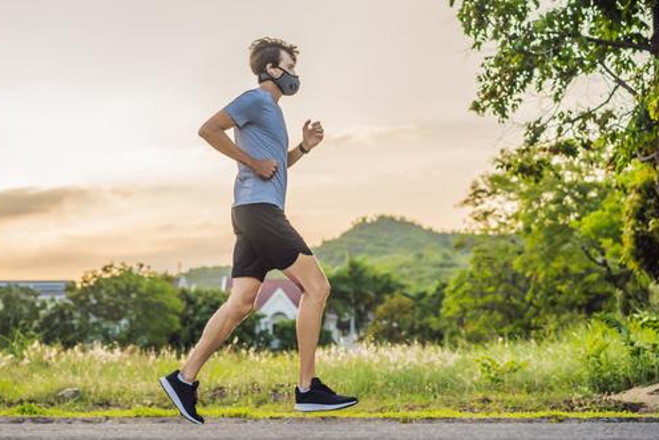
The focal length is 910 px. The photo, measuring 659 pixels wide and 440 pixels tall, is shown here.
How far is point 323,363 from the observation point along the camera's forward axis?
1253 cm

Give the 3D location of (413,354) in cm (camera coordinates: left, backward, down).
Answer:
(-118, -1287, 188)

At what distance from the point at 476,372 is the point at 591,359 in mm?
1516

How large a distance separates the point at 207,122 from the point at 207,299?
2285 inches

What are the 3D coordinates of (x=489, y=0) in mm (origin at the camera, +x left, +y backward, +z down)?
(-1927, -10960, -2641)

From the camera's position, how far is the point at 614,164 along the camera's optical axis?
11.0 meters

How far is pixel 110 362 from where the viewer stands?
13834mm

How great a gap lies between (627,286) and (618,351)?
19.8 metres

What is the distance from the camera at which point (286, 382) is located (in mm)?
11329

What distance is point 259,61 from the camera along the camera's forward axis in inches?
253

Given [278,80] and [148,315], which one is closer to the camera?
[278,80]

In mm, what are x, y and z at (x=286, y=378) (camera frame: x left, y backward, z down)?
(549, -11586, 2005)

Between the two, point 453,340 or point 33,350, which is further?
point 453,340

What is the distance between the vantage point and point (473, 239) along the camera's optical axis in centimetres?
3941

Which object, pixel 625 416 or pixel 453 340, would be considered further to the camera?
pixel 453 340

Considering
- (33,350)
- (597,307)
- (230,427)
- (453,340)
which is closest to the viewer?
(230,427)

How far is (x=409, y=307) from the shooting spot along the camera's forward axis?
66417 mm

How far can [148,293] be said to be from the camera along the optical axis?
54897 mm

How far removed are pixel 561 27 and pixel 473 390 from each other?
445 centimetres

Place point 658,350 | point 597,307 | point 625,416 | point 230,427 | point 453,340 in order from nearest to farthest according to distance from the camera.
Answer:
point 230,427
point 625,416
point 658,350
point 597,307
point 453,340

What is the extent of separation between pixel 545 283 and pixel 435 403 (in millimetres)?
24994

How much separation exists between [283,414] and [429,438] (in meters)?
3.09

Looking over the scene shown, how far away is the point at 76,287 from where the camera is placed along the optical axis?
175ft
